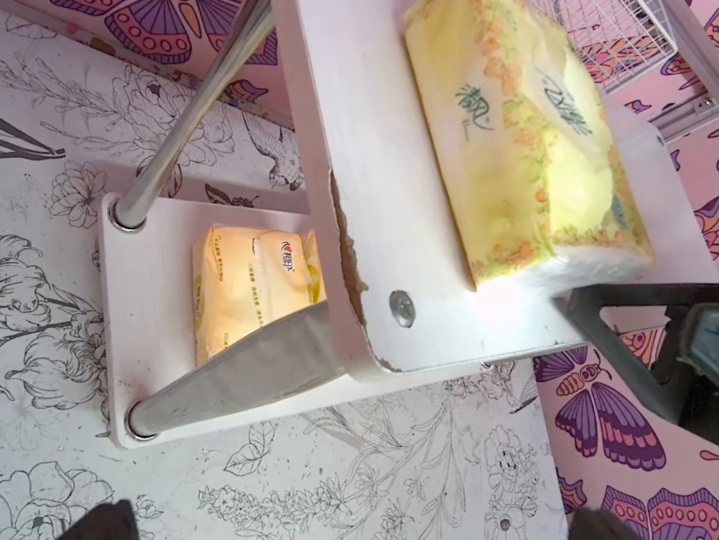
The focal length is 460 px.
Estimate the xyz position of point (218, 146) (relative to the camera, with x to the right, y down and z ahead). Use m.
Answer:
(-0.170, -0.139, 0.557)

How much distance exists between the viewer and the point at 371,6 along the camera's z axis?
0.202m

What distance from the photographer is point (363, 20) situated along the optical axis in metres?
0.196

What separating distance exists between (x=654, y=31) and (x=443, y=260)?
0.614 metres

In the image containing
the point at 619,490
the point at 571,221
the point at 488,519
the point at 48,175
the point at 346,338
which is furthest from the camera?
the point at 619,490

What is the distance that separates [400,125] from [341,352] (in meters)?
0.090

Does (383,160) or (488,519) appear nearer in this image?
(383,160)

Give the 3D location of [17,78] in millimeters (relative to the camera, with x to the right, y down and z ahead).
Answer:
(-323, -169, 436)

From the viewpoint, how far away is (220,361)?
242 mm

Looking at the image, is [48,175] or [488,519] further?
[488,519]

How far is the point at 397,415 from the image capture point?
597 millimetres

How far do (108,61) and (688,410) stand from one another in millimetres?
576

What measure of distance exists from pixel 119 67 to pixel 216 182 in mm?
151

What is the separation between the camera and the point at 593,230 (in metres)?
0.179

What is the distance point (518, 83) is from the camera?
172mm

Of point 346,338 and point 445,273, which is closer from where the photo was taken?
point 346,338

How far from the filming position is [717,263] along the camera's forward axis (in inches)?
27.38

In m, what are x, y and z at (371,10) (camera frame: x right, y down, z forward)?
(0.005, -0.105, 0.201)

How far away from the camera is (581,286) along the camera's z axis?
21.7 cm

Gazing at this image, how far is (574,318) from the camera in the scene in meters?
0.221

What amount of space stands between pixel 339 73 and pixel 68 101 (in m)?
0.411

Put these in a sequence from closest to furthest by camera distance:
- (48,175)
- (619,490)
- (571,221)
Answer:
(571,221) < (48,175) < (619,490)

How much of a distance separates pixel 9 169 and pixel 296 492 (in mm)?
390
